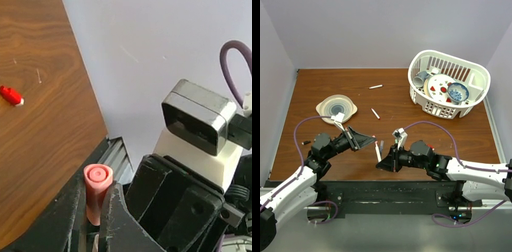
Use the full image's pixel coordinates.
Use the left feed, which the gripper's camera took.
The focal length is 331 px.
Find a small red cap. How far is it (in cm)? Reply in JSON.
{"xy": [11, 95], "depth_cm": 43.4}
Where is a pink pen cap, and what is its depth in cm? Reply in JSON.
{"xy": [95, 181], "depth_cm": 13.6}
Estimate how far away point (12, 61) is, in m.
0.480
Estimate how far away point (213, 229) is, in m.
0.229
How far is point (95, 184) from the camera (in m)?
0.133
